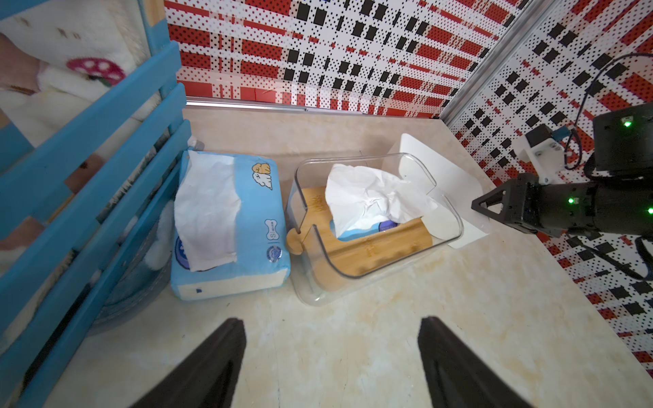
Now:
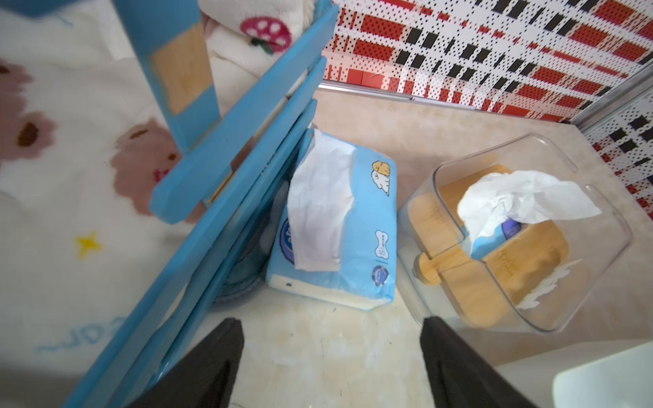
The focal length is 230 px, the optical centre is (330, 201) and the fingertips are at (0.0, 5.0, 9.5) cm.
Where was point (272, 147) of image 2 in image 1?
[132, 166]
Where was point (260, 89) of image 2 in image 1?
[81, 121]
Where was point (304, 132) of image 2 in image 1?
[180, 153]
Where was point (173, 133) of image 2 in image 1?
out of view
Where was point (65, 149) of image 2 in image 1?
out of view
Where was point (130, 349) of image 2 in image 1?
out of view
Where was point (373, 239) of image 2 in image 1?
[263, 227]
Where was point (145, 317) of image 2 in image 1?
out of view
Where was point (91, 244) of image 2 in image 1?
out of view
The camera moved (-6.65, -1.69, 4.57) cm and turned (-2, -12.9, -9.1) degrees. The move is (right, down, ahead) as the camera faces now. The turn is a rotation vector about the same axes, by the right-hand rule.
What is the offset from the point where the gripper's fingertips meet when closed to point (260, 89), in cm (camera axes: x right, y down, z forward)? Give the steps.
Same point in image 1: (81, 121)
Lens distortion: small
Corrected for the turn = (81, 121) rotated by (2, 12.9, 9.1) degrees = (183, 98)
Parallax in x = 183 - 260 = -77 px
Pixels from centre = 183 - 330 = -147 px
Depth = (focal length · move right - pixels from centre · move ahead) / parallax = (230 · (-6.65) - (-147) · 4.57) / (-77) = (-1529.5 - (-671.79)) / (-77) = -857.71 / (-77) = 11.1 cm
Right of the camera ≈ -3.4 cm
Down from the camera ≈ -5.1 cm
Offset = (right, down, depth) - fingertips = (-3.4, -5.1, 11.1) - (0.0, 5.0, 9.5) = (-3.4, -10.1, 1.6) cm
Would the fingertips close on that exact spot? no
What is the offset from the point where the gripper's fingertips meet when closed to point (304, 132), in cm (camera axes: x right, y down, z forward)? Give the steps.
Same point in image 1: (180, 153)
Lens distortion: small
Corrected for the turn = (180, 153) rotated by (2, 12.9, 9.1) degrees = (253, 133)
Parallax in x = 253 - 304 = -51 px
Pixels from centre = 253 - 330 = -77 px
Depth = (focal length · move right - pixels from centre · move ahead) / parallax = (230 · (-6.65) - (-77) · 4.57) / (-51) = (-1529.5 - (-351.89)) / (-51) = -1177.61 / (-51) = 23.1 cm
Right of the camera ≈ -2.6 cm
Down from the camera ≈ -6.5 cm
Offset = (right, down, depth) - fingertips = (-2.6, -6.5, 23.1) - (0.0, 5.0, 9.5) = (-2.6, -11.5, 13.6) cm
Would the fingertips close on that exact spot? no
